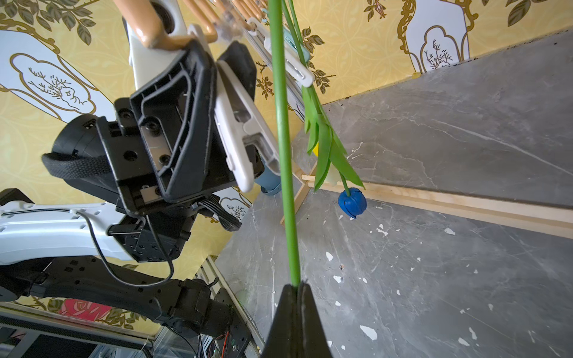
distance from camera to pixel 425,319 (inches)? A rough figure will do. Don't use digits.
ten inches
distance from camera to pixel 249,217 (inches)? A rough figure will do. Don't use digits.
twenty-eight inches
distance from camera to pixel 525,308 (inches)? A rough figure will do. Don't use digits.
eight inches
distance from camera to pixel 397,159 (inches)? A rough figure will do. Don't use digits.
seventeen inches
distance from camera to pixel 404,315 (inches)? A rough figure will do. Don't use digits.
eleven inches
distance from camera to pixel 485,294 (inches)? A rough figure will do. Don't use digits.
nine inches
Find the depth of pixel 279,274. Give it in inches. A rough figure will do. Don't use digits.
eighteen inches
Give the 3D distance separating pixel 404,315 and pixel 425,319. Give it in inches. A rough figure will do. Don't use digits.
one inch
